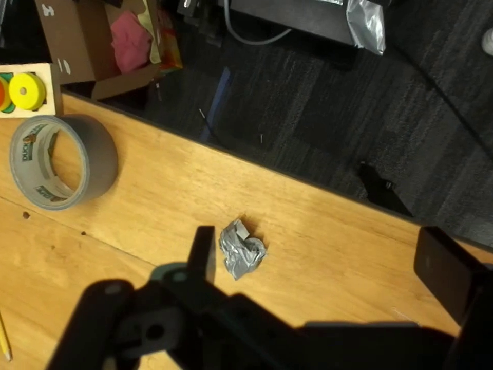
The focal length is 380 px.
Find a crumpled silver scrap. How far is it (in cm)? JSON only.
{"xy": [241, 251], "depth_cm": 36.1}
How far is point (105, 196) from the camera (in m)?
0.413
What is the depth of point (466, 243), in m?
0.330
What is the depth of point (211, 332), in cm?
9.2
